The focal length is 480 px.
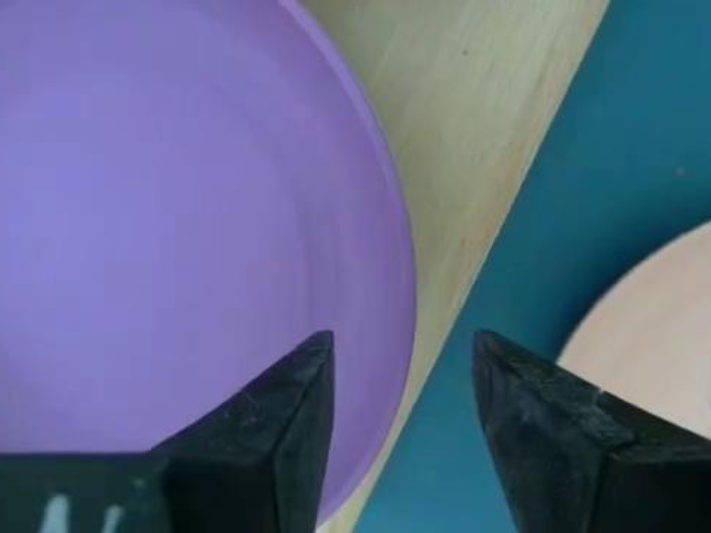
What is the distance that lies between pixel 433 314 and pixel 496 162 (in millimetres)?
53

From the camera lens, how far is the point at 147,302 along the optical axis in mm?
169

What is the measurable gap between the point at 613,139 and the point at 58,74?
19.0 centimetres

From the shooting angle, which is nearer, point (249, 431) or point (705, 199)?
point (249, 431)

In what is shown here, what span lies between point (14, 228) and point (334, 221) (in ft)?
0.369

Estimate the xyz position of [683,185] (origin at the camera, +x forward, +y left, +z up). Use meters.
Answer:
(0.175, -0.123, 0.030)

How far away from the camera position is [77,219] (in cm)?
16.4

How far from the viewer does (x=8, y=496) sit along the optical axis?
36mm

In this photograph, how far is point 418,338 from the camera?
6.39 inches

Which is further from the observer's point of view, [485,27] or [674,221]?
[674,221]

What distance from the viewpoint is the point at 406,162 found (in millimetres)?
151

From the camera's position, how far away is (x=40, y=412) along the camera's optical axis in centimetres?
18.0

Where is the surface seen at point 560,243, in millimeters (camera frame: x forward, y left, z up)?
(187, -81, 9)

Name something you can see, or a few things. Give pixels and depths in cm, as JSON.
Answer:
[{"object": "purple plate", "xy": [113, 222], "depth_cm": 16.3}]

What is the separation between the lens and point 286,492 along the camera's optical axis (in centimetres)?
6.4

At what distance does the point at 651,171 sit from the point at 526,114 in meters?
0.069

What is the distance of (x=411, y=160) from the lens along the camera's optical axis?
0.495ft

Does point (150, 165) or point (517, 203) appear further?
point (517, 203)
